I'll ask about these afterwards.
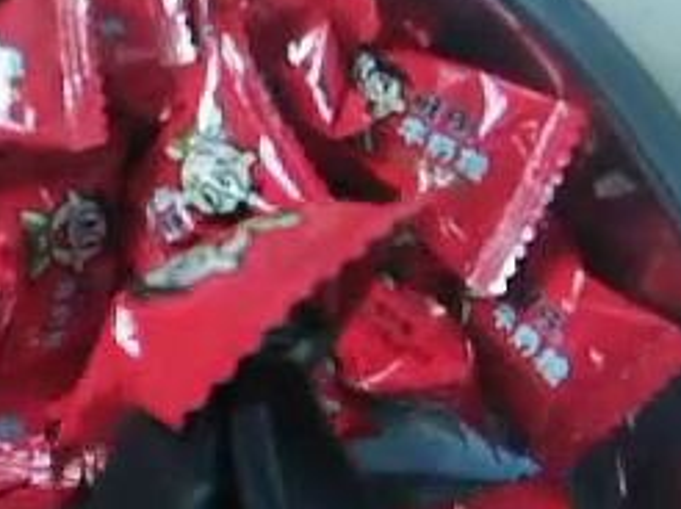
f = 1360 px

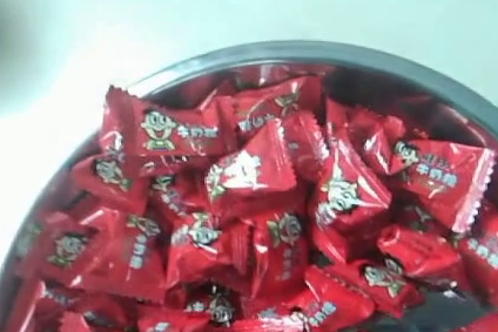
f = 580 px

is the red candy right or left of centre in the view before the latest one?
Right
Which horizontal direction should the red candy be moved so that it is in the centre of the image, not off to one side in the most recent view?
Left
